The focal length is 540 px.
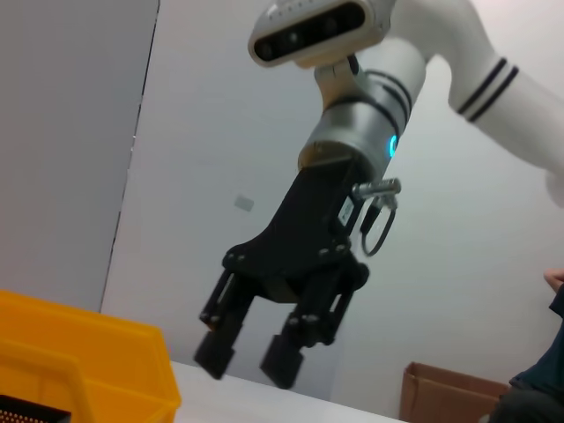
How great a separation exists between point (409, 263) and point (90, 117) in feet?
7.238

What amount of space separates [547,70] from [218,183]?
2210 millimetres

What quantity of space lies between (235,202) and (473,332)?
2.215m

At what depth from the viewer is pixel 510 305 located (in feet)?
8.988

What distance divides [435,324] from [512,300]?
0.404 m

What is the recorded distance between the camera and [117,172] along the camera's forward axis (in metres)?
0.871

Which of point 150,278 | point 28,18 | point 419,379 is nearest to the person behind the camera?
point 28,18

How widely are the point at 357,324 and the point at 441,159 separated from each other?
92.5 cm

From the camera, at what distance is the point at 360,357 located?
107.53 inches

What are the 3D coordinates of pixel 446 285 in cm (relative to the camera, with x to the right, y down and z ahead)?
(86.0, 36.5, 273.4)

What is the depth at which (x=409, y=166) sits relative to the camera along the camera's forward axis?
2.638 meters

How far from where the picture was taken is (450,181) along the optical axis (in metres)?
2.640

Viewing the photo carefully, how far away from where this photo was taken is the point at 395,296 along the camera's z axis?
8.976 ft

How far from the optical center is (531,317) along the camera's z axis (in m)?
2.739

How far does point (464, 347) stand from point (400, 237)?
644 mm

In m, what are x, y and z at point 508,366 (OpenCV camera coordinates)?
(1.167, 0.768, 2.733)

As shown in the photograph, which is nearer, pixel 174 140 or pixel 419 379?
pixel 174 140

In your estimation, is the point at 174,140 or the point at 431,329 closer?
the point at 174,140

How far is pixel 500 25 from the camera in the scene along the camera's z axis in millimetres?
2545

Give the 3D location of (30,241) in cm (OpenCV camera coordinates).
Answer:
(-30.9, 3.4, 68.2)

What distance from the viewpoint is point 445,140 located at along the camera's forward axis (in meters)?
2.631

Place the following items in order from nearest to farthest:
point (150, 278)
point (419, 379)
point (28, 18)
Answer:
point (28, 18) < point (150, 278) < point (419, 379)

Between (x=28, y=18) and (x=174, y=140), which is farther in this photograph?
(x=174, y=140)
